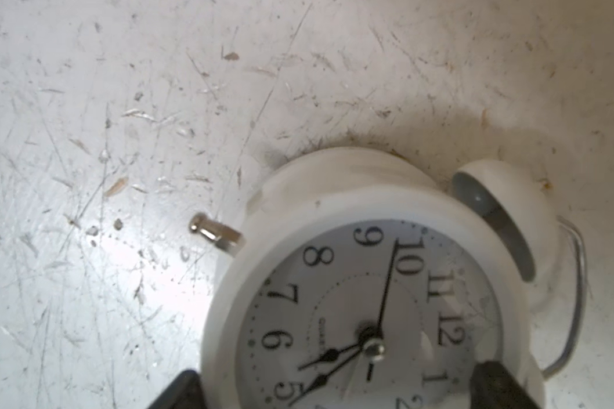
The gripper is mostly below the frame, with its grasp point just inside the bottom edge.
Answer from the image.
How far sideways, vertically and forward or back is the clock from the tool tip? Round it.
The fingertips will meet the clock after a gripper-frame move of 1 cm right, 3 cm up and 1 cm forward.
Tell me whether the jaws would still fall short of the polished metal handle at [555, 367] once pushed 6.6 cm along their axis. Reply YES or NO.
NO.
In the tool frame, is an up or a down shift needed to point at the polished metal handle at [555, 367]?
To aim directly at the polished metal handle at [555, 367], the end effector must shift, in its own frame, down.
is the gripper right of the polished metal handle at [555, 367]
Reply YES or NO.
NO.
